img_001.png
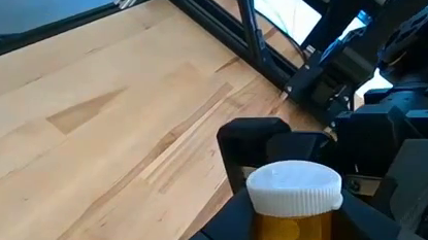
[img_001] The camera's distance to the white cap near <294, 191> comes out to 0.082 meters.
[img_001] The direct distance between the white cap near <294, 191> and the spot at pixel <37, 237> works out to 0.336 meters.
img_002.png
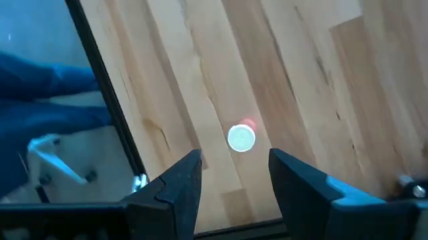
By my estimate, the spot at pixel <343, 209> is 0.055 meters from the camera.
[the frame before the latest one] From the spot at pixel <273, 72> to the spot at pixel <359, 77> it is 0.158 meters.
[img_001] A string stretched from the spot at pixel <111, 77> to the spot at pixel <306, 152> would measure 0.403 meters.
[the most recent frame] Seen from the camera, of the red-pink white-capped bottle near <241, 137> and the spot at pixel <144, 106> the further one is the spot at pixel <144, 106>.
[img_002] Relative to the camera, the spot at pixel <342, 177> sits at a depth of 0.266 meters.
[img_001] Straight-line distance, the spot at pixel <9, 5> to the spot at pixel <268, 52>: 0.416 meters.
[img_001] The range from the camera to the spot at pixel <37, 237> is 0.342 meters.
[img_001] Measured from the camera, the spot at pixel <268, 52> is 0.667 meters away.
